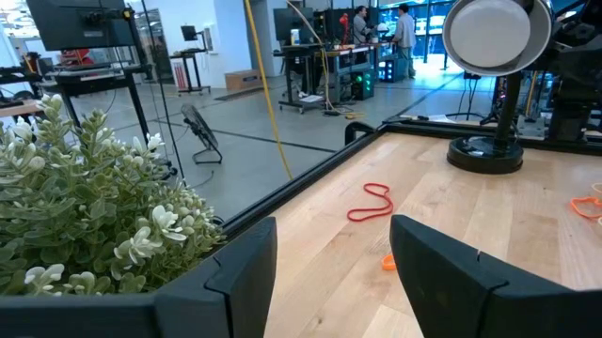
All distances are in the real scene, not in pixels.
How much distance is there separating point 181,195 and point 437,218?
1.136ft

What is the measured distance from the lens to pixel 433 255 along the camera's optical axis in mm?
77

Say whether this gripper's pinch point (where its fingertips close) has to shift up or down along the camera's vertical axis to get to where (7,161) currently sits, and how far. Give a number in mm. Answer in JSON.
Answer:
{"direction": "up", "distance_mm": 24}

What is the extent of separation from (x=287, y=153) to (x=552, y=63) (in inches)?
115.30

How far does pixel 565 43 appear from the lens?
17.52 inches

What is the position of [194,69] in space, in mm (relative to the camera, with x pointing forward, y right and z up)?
(5875, -2117, 2011)

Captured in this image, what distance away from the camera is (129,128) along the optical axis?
417.9 cm

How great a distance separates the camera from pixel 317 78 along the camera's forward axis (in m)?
5.110

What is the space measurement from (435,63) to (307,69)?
2.292 m

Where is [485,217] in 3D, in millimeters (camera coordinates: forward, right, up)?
(411, 248, -61)

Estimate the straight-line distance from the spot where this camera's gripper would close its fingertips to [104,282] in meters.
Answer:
0.104

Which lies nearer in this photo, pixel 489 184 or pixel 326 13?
pixel 489 184

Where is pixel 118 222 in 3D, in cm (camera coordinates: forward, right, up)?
(16.3, -10.0, -2.7)

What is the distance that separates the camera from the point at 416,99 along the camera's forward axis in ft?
15.272

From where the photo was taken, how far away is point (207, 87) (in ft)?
19.995

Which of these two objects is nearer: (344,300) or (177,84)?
(344,300)

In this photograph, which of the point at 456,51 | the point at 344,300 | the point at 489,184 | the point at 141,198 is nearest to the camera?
the point at 141,198

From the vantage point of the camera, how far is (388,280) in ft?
1.046

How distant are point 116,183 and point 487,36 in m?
0.424

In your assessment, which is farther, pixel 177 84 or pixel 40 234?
pixel 177 84

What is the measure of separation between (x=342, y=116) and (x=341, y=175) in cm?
409.7

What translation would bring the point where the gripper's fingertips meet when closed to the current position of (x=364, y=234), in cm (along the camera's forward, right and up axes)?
(28.7, 6.9, -6.1)

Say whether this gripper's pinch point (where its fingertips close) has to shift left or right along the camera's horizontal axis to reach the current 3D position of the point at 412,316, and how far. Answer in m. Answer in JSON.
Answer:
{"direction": "right", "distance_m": 0.088}

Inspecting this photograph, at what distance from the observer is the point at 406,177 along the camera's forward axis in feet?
1.774

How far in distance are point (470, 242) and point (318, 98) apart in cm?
504.2

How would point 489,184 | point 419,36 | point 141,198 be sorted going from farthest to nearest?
point 419,36 > point 489,184 > point 141,198

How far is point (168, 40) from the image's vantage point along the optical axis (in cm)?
558.0
